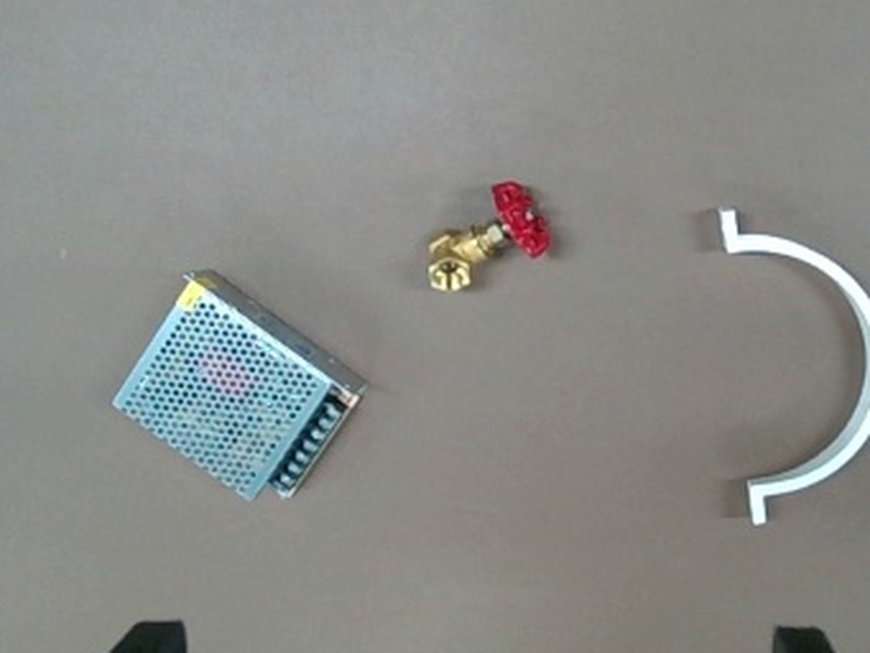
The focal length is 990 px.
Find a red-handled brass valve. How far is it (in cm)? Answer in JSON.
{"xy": [463, 246], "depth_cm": 60.3}
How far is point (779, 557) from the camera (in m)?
0.65
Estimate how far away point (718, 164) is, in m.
0.61
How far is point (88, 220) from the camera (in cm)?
65.0
